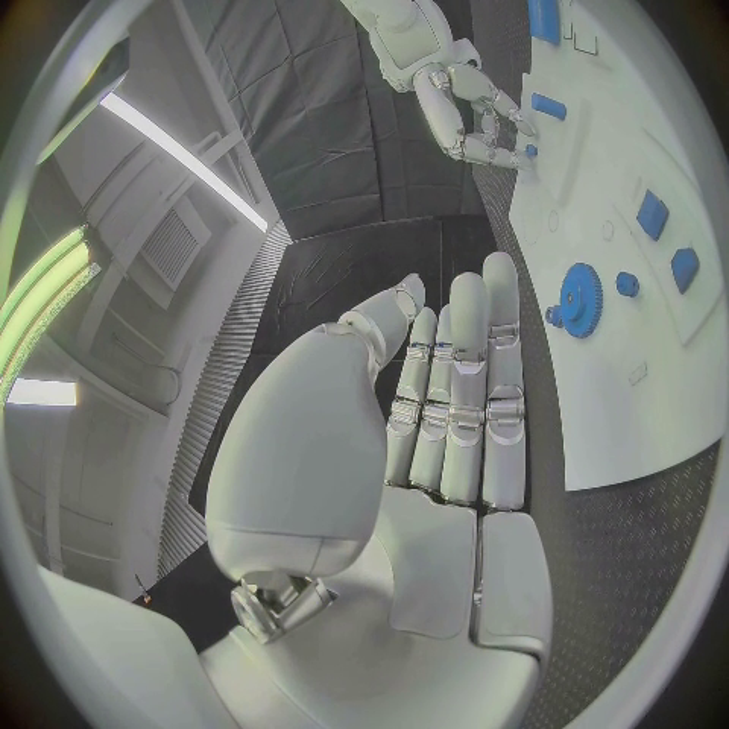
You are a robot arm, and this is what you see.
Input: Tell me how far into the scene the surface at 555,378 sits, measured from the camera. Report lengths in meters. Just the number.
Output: 0.199
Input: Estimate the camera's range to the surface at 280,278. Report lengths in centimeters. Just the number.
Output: 126.2
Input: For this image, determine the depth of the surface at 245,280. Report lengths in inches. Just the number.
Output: 56.1
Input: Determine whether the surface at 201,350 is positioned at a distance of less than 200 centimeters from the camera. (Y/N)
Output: Y.
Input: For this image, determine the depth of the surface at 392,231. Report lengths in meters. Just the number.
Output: 1.138
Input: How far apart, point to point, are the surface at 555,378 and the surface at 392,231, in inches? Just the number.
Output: 45.3
